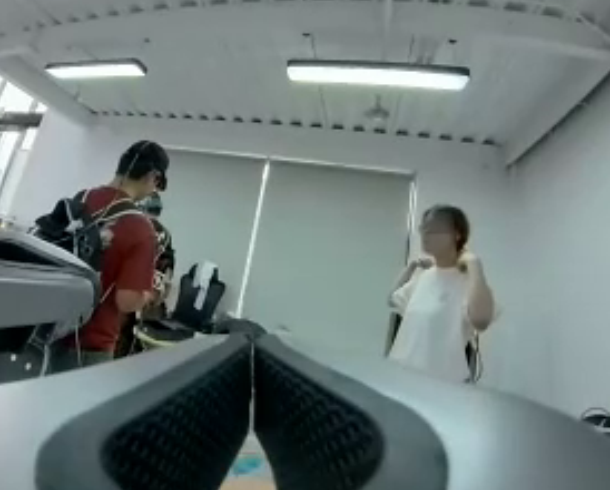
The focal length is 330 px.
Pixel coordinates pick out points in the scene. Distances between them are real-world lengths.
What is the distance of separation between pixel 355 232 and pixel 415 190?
808mm

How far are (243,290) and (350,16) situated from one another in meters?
3.06

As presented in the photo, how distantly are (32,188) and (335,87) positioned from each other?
494.5 cm

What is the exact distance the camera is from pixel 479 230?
341.5 centimetres

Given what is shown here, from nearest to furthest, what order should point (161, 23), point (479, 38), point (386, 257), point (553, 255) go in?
1. point (479, 38)
2. point (161, 23)
3. point (553, 255)
4. point (386, 257)

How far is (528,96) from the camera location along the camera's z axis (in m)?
2.42

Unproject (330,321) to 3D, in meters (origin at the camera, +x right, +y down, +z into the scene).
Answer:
(0.284, 0.841, 3.742)

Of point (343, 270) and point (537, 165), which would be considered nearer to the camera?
point (537, 165)

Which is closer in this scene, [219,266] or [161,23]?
[161,23]

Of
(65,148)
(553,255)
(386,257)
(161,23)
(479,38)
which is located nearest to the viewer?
(479,38)

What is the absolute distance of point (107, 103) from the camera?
377.6 centimetres

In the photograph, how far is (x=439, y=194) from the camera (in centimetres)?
354.9

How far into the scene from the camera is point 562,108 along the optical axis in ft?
7.12

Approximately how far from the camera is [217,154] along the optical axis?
13.343ft

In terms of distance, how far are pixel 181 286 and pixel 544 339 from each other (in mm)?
3498

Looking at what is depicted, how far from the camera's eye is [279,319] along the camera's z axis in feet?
12.55

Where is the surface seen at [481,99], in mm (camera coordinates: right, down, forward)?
(1561, -1194, 2607)

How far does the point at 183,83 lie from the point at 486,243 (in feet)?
11.69

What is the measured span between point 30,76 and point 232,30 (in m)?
3.04

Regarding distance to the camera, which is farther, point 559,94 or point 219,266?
point 219,266

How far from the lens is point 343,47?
7.368ft

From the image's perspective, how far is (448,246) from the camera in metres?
1.37

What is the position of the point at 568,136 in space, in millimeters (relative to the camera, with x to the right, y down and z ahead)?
(2178, -782, 2344)
